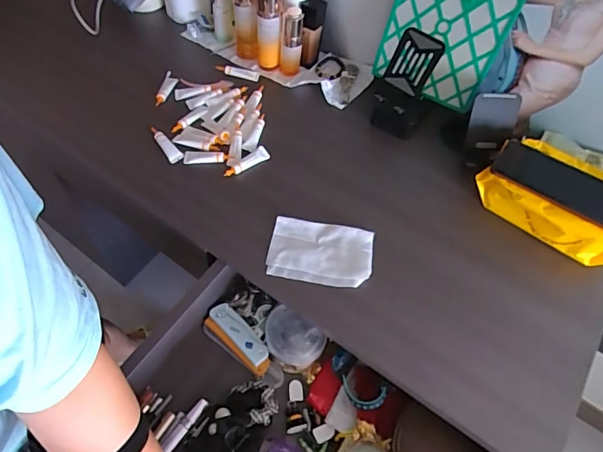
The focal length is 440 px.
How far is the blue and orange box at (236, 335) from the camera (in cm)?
62.9
